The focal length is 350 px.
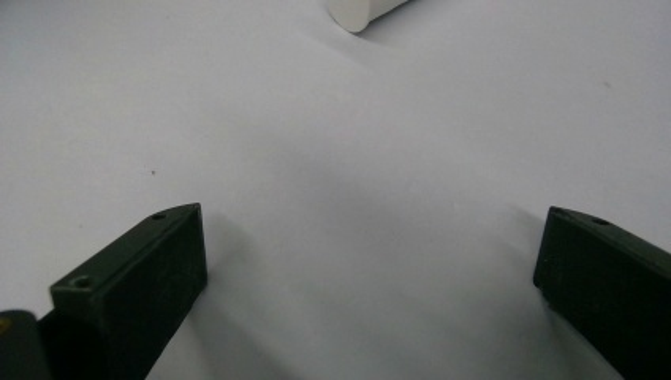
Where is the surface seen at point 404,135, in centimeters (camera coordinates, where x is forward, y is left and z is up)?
(11.8, -2.4, 1.9)

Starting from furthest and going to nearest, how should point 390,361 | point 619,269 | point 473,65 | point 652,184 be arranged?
point 473,65 → point 652,184 → point 390,361 → point 619,269

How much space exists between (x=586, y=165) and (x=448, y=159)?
0.045m

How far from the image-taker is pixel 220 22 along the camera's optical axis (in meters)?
0.146

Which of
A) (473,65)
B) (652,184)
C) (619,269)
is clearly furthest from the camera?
(473,65)

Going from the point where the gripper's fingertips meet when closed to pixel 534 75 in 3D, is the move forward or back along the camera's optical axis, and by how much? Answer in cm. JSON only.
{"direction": "forward", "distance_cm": 1.9}

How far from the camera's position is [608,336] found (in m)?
0.064

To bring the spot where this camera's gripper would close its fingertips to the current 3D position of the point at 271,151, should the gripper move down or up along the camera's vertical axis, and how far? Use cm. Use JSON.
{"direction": "up", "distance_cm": 1.9}

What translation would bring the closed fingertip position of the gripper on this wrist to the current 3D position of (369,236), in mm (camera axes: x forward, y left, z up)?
(-11, -1, -7)

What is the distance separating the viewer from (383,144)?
0.383 ft

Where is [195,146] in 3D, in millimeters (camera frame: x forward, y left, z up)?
(117, 48, 15)

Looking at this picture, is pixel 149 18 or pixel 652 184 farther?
pixel 149 18

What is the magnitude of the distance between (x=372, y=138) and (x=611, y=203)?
7.7 cm

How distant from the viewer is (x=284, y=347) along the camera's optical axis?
8.8 cm

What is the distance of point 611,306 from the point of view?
0.207 ft

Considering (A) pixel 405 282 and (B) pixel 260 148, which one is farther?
(B) pixel 260 148

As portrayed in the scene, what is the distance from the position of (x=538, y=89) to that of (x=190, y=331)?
0.464 ft

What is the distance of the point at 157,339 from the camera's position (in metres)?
0.064

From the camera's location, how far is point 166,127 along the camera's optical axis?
0.396 feet

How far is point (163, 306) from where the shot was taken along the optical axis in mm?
65

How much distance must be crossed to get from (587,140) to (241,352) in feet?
0.422

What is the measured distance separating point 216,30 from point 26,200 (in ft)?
0.301

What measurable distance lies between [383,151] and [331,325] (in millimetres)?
57

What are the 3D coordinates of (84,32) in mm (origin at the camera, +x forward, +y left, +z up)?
(144, 105, 66)

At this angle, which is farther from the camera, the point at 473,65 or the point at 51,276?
the point at 473,65

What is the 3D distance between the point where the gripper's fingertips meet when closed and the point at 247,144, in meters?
0.045

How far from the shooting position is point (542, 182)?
109mm
